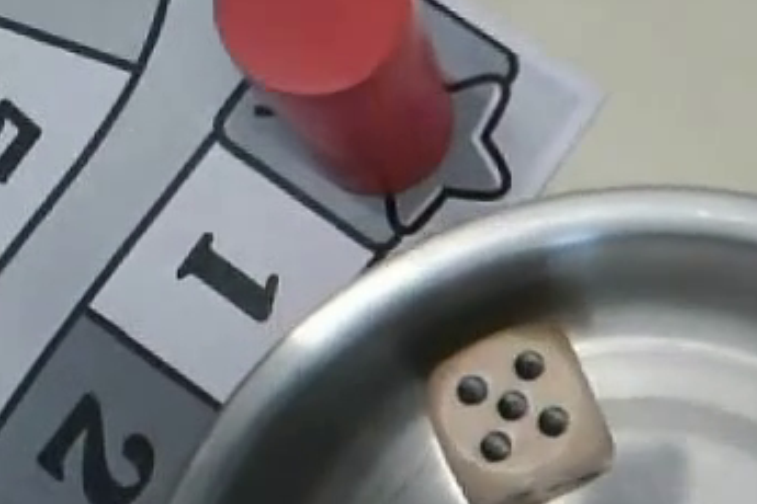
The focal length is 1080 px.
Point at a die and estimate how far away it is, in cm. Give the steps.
Position in the image: (514, 408)
Endpoints: (444, 451), (588, 386)
Apparent size = √((588 - 444)² + (451 - 386)²) = 158 px
Real size ≈ 2.9 cm
Distance = focal length · real size / apparent size = 1080 · 2.9 / 158 = 19.8 cm
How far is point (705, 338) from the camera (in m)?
0.224
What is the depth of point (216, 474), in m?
0.185
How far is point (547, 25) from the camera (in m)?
0.238
